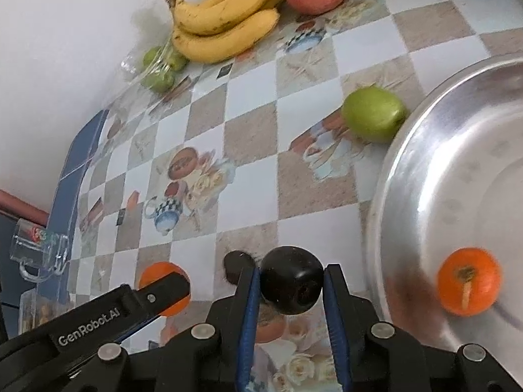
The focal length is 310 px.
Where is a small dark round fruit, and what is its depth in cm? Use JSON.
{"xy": [292, 279], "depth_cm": 11.5}
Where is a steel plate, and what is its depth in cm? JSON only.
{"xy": [389, 172], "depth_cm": 16.9}
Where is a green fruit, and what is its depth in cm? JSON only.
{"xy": [373, 114], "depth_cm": 18.9}
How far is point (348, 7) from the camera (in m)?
0.288
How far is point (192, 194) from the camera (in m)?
0.306
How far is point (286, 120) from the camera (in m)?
0.273
